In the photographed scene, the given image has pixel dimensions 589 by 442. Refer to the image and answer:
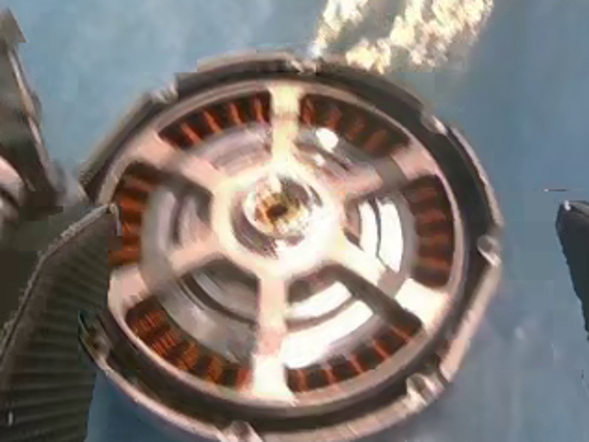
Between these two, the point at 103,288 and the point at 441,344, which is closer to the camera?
the point at 103,288

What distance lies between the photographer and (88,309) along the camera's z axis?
3.61 inches

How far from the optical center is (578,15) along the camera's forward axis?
0.793 ft

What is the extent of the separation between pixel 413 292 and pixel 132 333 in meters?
0.058

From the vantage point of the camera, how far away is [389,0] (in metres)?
0.243

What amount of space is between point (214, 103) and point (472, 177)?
6.3 cm

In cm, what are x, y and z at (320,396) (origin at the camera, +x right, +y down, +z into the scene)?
(0.5, 3.4, 14.4)

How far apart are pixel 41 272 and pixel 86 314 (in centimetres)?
1.5

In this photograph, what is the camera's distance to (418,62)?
23.0 cm

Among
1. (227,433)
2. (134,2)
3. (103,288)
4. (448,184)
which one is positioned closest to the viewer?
(103,288)

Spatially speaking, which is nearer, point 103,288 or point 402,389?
point 103,288

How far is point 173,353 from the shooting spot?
0.148 meters

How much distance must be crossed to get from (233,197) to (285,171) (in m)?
0.014

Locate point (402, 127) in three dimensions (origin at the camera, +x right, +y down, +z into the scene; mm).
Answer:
(25, -22, 173)

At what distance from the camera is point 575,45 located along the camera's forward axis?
9.25 inches

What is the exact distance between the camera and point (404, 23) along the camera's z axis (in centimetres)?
23.8

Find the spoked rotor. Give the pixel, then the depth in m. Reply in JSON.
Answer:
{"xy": [279, 231], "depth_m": 0.163}

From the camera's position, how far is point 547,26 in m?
0.239
